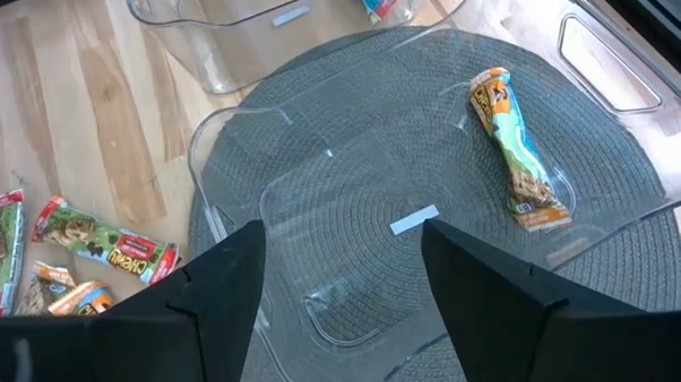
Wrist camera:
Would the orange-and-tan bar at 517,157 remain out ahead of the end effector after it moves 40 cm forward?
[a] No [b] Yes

[a] No

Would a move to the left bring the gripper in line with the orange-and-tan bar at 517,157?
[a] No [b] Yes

[a] No

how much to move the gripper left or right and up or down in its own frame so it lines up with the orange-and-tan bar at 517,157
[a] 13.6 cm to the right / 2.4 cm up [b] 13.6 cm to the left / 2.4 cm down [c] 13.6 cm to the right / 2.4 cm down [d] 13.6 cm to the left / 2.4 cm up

[c] 13.6 cm to the right / 2.4 cm down

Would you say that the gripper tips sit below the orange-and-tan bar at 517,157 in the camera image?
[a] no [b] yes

[b] yes

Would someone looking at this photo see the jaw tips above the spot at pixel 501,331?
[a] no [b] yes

[b] yes

